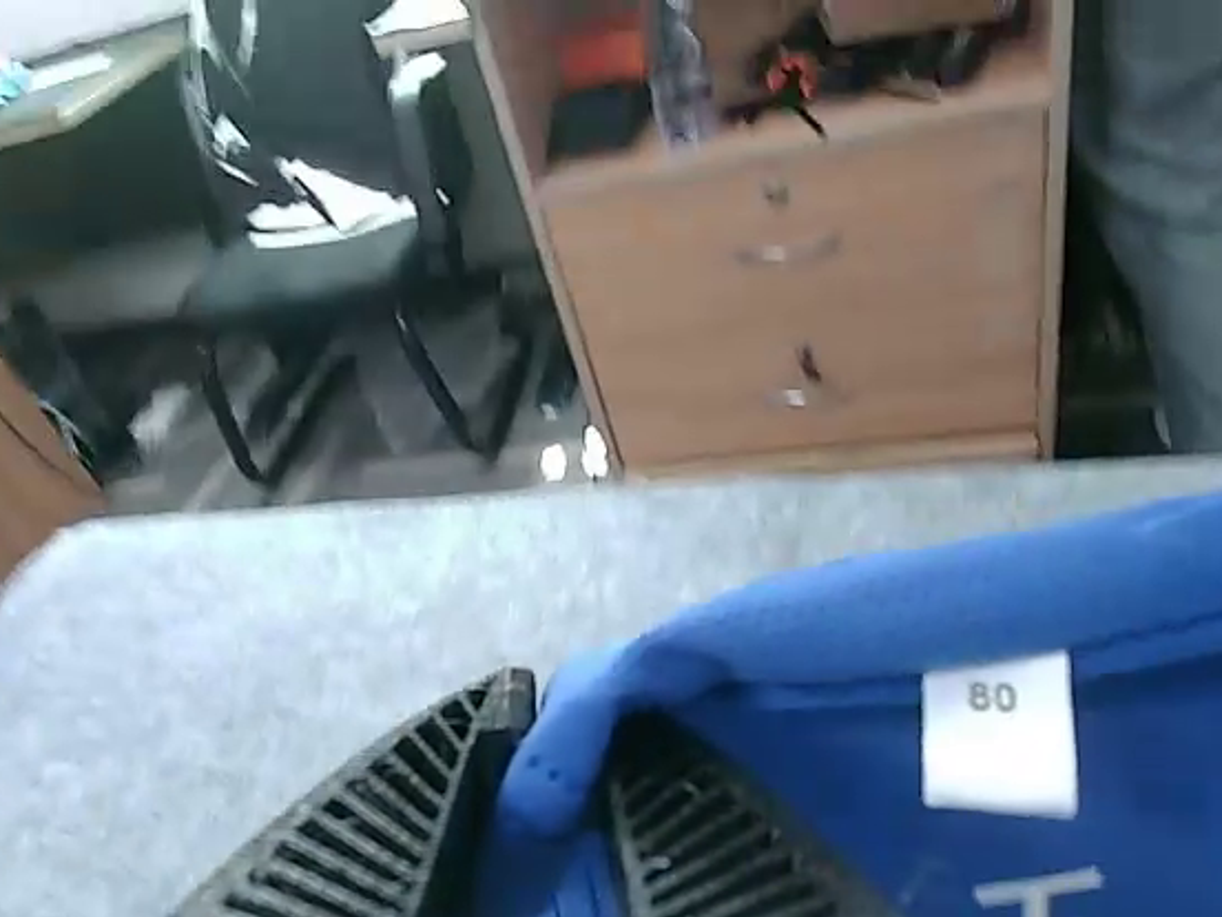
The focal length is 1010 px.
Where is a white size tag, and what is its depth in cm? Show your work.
Position in the image: (997, 734)
Endpoints: (922, 735), (1074, 735)
Span in pixels = 1074 − 922 = 152 px
True span ≈ 1.6 cm
Depth = focal length × true span ÷ span in pixels = 1010 × 1.6 ÷ 152 = 10.6 cm
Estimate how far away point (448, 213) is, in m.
1.498
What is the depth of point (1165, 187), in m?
0.983
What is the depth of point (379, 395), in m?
1.913
